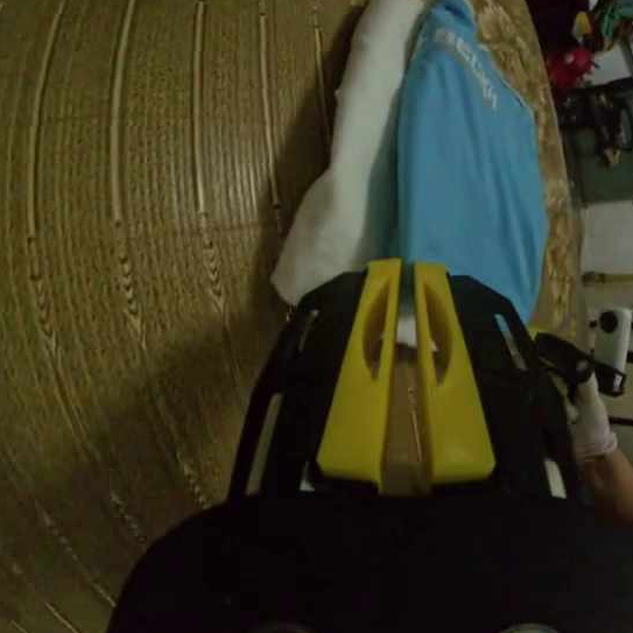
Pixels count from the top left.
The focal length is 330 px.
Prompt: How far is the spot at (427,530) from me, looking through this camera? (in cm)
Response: about 4.8 cm

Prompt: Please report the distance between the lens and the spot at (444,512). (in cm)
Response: about 5.0 cm

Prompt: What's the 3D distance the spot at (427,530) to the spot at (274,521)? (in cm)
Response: about 2.7 cm

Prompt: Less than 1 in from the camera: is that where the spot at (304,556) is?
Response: no

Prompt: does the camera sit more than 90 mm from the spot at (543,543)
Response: no

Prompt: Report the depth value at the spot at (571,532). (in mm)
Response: about 38 mm

